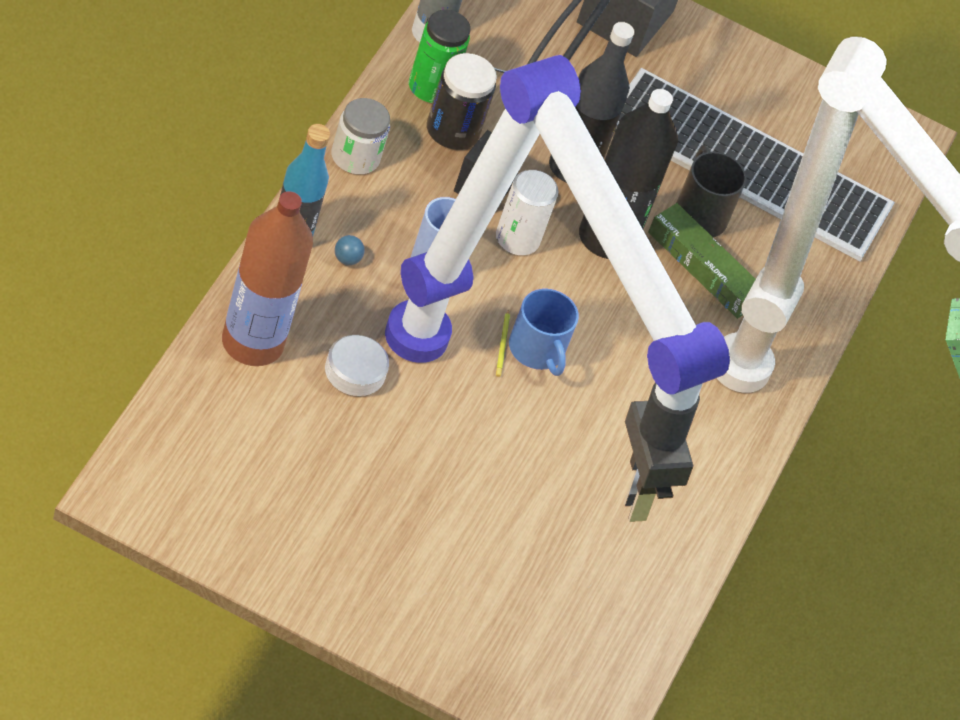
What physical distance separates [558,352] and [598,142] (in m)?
0.372

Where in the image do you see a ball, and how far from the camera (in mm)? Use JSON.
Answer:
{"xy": [349, 250], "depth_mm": 4698}

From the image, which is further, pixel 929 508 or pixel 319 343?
pixel 929 508

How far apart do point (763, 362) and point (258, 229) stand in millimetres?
790

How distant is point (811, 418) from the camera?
5.672m

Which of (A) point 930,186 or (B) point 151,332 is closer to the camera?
(A) point 930,186

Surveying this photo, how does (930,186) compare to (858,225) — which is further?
(858,225)

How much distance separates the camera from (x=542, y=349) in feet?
15.273

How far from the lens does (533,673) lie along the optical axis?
4.391 meters

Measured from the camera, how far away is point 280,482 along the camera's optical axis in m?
4.486

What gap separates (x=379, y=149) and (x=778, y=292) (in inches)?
24.78

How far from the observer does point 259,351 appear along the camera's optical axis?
179.69 inches

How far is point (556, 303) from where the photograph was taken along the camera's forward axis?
4694 millimetres

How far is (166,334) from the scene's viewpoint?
5489 millimetres

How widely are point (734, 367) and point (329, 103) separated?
1377mm

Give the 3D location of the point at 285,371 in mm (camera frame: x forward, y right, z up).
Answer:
(4597, -268, -16)

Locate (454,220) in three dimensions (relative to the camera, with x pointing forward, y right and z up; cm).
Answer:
(441.5, -3.4, 18.4)

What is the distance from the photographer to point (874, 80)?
426.3 cm
